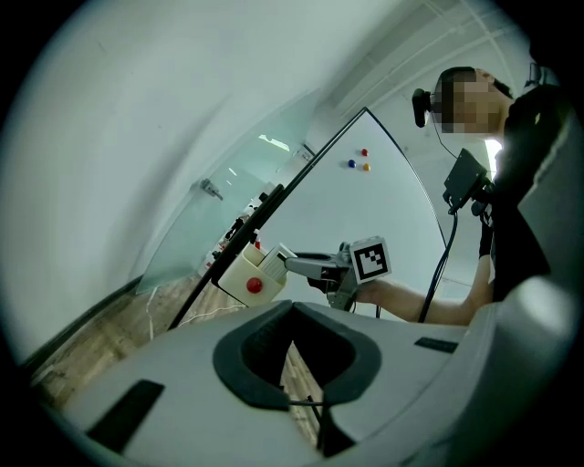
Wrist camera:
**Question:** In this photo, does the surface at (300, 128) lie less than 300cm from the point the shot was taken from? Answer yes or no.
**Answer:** yes

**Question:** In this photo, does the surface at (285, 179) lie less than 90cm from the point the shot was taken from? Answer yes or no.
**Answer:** no

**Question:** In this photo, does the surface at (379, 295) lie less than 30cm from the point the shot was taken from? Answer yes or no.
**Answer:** yes

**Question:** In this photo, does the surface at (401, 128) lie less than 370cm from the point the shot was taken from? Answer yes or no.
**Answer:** yes

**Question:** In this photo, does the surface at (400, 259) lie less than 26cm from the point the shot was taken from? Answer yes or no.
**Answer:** no

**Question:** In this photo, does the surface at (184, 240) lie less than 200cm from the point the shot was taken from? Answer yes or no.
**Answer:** yes

